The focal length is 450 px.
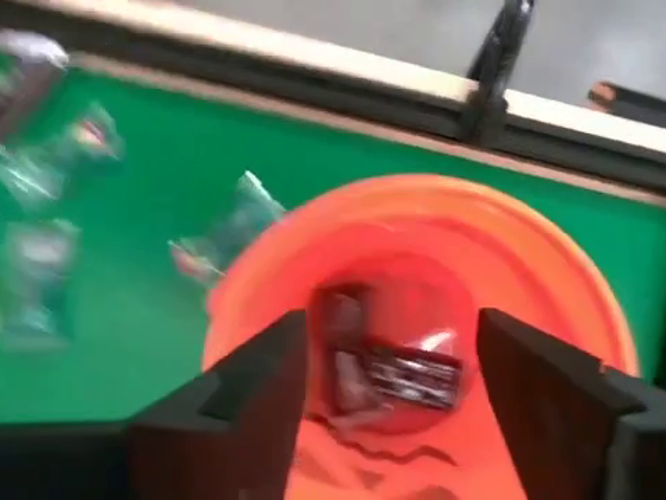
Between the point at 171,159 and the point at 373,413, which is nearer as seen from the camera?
the point at 373,413

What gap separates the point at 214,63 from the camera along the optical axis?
0.283 meters

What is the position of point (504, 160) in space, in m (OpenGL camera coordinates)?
(0.103, 0.054, -0.264)

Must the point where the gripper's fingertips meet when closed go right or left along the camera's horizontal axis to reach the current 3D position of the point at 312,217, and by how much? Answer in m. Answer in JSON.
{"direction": "left", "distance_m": 0.024}

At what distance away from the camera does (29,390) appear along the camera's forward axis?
277 millimetres

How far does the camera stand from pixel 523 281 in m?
0.180

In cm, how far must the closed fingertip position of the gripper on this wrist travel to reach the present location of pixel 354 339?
14.7

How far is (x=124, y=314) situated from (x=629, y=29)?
1389 millimetres

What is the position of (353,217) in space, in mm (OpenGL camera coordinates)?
(8, 12, -164)

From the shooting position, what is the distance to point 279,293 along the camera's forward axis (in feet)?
0.623

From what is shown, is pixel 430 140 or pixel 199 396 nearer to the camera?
pixel 199 396

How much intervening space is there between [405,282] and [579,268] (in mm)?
105

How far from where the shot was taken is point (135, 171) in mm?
286

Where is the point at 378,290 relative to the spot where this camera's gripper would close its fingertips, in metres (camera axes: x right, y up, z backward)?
(0.009, -0.005, -0.147)

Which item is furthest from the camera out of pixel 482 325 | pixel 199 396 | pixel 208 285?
pixel 208 285

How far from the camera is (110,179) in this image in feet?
0.939

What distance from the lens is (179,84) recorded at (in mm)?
288

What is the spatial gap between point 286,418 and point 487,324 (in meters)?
0.047

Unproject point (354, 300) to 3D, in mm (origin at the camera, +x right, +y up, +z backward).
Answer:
(12, -28, -254)

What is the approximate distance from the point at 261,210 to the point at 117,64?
132 millimetres

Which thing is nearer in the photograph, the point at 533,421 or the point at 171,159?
the point at 533,421

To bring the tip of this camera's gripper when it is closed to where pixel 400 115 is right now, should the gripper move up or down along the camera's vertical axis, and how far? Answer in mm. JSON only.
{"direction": "up", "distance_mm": 99}

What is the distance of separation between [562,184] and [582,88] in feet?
3.488

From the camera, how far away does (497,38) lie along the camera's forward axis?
0.248m

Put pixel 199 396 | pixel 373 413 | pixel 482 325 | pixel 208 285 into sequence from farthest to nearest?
1. pixel 208 285
2. pixel 373 413
3. pixel 482 325
4. pixel 199 396

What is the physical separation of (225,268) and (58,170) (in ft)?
0.402

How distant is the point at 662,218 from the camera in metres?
0.263
